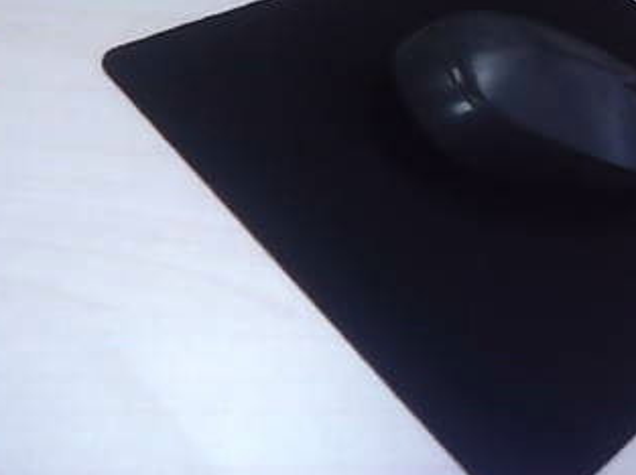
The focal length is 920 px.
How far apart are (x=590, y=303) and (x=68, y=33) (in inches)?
6.90

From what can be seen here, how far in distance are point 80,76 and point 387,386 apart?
0.128 m

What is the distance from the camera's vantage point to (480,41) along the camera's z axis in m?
0.277

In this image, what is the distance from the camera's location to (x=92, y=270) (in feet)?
0.756

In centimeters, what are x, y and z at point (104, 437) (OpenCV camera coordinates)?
(-4.7, 4.5, 20.5)

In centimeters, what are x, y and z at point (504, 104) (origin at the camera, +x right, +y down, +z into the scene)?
(5.3, -3.8, 26.8)

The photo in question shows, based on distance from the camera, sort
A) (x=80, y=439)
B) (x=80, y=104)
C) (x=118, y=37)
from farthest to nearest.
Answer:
(x=118, y=37)
(x=80, y=104)
(x=80, y=439)

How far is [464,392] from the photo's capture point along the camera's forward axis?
240 mm

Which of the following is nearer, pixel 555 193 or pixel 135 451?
pixel 135 451

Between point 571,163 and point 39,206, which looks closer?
point 39,206

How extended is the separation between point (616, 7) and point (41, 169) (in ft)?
0.813

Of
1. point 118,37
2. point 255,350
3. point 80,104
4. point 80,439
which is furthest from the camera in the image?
point 118,37

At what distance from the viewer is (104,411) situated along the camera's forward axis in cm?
20.9

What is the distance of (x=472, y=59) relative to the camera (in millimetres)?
273

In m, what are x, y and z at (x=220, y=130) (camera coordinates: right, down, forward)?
(-0.029, -0.032, 0.272)

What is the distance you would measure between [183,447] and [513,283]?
0.109 metres

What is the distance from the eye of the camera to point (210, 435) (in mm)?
213

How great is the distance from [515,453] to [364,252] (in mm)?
64

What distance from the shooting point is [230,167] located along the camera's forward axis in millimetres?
265

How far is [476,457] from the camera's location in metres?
0.230

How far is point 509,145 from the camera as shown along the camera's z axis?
27.2cm

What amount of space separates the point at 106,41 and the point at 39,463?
0.464 feet

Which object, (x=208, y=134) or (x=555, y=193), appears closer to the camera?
(x=208, y=134)
